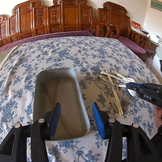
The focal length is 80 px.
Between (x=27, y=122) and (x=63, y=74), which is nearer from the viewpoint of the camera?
(x=27, y=122)

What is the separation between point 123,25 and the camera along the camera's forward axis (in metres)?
1.182

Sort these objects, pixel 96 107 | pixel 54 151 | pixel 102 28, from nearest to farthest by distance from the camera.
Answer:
pixel 96 107 → pixel 54 151 → pixel 102 28

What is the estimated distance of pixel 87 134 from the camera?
18.5 centimetres

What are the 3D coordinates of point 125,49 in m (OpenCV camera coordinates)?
(0.365, -0.258, 0.580)

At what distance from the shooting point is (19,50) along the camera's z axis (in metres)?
0.457

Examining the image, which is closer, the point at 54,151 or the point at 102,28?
the point at 54,151

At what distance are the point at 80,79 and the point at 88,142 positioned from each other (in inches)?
8.56

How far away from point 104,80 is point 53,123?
273 millimetres

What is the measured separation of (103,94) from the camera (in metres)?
0.274

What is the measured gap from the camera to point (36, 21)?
2.951 ft

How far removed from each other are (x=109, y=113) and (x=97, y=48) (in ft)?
1.357

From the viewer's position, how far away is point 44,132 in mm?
59

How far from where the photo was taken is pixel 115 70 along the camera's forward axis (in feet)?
1.209

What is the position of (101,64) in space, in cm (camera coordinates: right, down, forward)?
(9.8, -8.0, 39.1)

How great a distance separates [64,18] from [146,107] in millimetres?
1377

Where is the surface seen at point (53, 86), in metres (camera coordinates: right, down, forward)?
(-0.094, 0.019, 0.276)

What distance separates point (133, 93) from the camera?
269 mm

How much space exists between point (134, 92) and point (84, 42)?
46.5 centimetres

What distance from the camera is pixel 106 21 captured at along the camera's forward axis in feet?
3.664

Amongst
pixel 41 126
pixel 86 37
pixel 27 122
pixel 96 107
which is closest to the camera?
pixel 41 126

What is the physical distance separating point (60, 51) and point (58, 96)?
0.288 metres

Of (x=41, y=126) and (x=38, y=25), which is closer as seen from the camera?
(x=41, y=126)
